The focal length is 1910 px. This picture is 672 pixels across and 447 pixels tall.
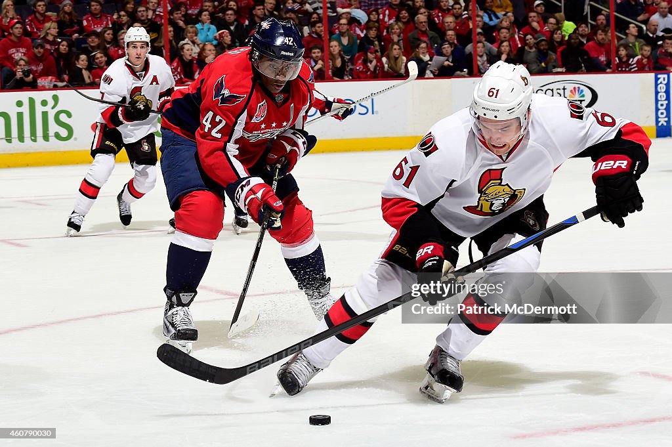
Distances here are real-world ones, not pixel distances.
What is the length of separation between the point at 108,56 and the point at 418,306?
1313cm

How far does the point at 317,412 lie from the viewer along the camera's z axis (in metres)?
4.66

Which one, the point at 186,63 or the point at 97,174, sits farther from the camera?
the point at 186,63

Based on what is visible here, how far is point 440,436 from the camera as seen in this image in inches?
167

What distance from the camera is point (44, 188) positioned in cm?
1561

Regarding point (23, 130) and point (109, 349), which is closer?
point (109, 349)

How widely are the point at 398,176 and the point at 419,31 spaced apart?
16327 mm

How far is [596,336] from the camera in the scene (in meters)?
5.93

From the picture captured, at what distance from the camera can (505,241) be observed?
5.23m

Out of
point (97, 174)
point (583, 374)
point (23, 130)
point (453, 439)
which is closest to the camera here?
point (453, 439)

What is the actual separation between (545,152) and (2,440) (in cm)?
157

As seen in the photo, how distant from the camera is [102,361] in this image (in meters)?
5.76

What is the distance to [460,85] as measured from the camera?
67.6 feet

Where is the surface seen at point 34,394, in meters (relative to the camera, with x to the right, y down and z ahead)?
(-0.80, 0.45, 5.07)

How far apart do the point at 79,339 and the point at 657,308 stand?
197 centimetres

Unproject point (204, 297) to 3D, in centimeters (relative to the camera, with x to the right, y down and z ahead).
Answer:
(-52, 29, 752)

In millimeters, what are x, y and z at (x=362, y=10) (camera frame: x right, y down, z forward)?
(296, -2376, 21281)

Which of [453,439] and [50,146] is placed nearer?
[453,439]

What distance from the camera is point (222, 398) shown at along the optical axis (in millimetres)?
4949

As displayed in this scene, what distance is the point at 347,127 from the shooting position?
2034cm

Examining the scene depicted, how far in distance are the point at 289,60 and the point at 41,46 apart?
1332cm

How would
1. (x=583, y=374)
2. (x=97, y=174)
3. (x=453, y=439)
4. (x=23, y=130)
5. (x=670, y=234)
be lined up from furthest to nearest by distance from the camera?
(x=23, y=130)
(x=97, y=174)
(x=670, y=234)
(x=583, y=374)
(x=453, y=439)

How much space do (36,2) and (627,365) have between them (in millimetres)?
14905
